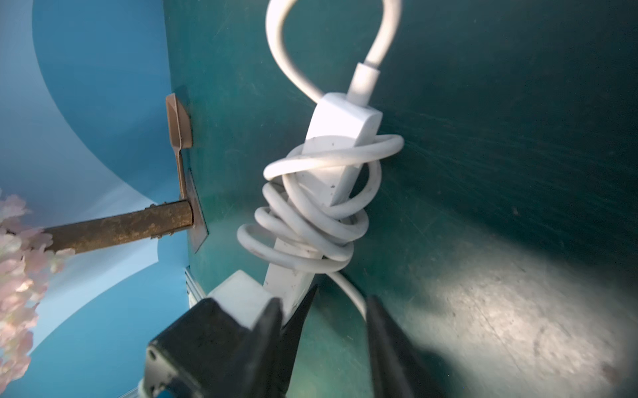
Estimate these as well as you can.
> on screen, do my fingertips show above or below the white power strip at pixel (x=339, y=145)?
below
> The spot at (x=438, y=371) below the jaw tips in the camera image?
yes
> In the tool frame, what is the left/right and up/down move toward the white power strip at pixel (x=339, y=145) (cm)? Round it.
right: 1, then up: 6
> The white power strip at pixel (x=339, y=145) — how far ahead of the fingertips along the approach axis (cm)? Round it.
4
